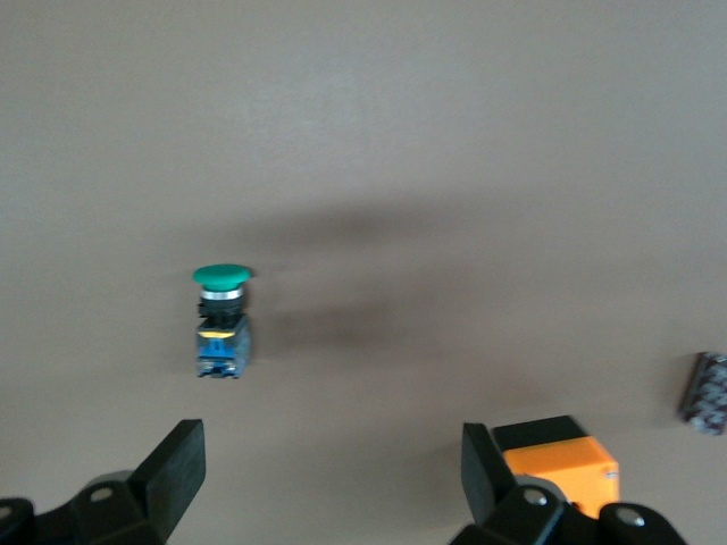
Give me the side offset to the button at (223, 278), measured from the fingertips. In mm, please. 87 mm to the left.
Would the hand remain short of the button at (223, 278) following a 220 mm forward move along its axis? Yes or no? No.
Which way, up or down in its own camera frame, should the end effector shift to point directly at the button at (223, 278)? Up.
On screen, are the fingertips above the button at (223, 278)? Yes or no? No.
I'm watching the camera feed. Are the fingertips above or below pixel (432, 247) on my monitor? Below.
